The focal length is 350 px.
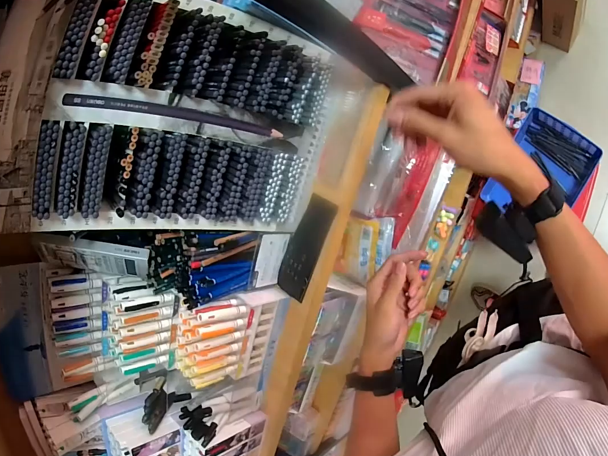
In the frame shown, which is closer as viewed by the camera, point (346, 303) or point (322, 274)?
point (322, 274)

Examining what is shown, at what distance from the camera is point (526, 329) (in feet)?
1.29

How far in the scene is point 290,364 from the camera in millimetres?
554

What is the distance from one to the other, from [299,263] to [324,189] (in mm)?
114

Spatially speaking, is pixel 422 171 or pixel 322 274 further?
pixel 422 171

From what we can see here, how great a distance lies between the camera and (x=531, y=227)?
27.9cm

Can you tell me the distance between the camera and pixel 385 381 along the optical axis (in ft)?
1.39

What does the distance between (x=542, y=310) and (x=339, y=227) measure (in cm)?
32.6

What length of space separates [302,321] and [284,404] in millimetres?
178

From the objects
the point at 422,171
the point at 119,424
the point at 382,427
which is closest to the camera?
the point at 382,427

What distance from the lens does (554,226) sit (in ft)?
0.88

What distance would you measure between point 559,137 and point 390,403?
87.0 cm

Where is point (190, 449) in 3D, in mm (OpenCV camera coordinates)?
(-209, 362, 490)

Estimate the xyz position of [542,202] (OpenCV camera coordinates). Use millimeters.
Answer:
(212, -31, 265)

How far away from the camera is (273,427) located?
23.06 inches

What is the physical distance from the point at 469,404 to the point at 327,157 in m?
0.37

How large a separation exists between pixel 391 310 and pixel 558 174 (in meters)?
0.73

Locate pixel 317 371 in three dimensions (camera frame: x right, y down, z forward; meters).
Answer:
(0.026, 0.322, 0.747)

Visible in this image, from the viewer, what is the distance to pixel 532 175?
26.6 cm

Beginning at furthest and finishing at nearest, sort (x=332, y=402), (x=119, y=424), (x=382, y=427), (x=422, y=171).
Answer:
(x=332, y=402) → (x=422, y=171) → (x=119, y=424) → (x=382, y=427)

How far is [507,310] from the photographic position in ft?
1.65

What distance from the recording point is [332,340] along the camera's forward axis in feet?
2.27

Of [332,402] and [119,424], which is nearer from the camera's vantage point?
[119,424]
